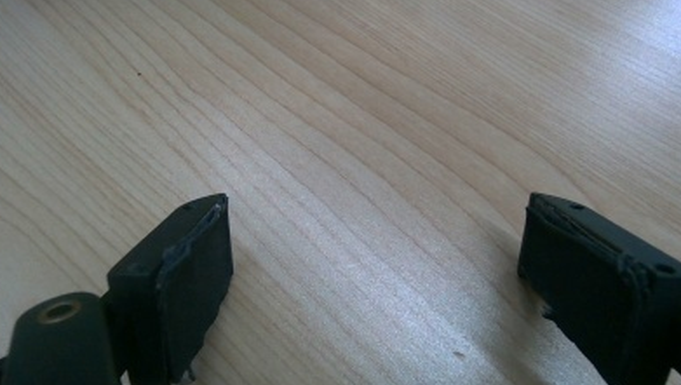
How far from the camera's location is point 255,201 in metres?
0.114

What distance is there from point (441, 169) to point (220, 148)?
0.234 feet

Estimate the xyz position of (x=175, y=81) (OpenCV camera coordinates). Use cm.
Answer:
(-6.1, -4.1, 13.9)

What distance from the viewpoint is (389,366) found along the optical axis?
0.301 ft

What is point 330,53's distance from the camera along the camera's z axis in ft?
0.474

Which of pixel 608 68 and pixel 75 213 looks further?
pixel 608 68

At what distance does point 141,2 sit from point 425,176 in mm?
142

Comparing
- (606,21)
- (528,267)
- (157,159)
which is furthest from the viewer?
(606,21)

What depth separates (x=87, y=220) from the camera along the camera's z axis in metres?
0.112

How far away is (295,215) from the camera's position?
0.367ft

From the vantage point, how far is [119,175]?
0.392ft

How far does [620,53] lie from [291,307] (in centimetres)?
15.2

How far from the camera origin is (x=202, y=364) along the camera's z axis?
0.304 feet

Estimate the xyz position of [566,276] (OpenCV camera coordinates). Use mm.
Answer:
(43, 16, 71)

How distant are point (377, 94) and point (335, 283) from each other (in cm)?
6.8

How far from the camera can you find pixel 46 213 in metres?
0.113

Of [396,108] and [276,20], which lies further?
[276,20]

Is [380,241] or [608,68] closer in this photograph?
[380,241]

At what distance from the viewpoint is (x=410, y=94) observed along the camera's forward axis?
5.26 inches

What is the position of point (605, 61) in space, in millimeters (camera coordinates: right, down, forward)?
(99, -49, 140)

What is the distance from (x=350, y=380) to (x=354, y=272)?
1.05 inches

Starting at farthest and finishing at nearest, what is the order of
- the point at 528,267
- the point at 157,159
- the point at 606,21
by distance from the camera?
1. the point at 606,21
2. the point at 157,159
3. the point at 528,267

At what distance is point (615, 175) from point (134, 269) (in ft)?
0.434
